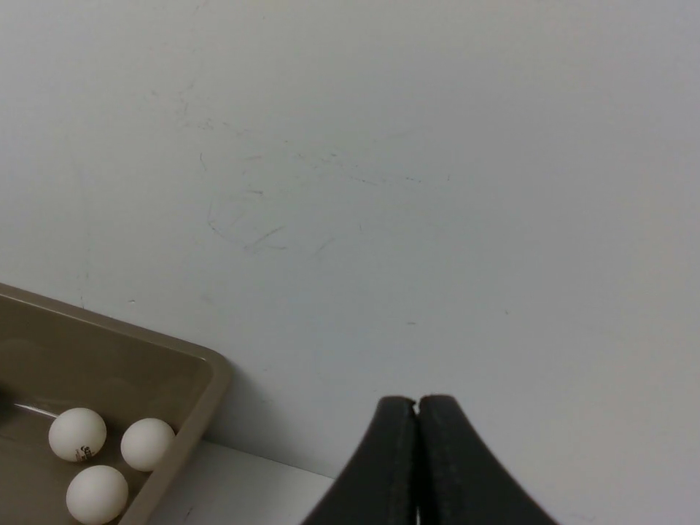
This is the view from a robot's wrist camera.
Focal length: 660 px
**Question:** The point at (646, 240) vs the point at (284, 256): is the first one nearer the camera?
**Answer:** Yes

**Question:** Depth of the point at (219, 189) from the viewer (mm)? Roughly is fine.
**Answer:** 472

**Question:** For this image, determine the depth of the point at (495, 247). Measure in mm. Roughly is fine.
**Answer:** 447

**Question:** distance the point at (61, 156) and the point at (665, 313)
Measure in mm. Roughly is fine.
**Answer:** 437

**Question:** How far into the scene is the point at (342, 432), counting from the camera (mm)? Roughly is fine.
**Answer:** 559

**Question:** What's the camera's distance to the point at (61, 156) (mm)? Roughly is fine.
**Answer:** 488

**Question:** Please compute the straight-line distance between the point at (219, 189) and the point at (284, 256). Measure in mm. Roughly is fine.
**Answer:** 66

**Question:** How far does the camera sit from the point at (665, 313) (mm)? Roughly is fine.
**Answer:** 443

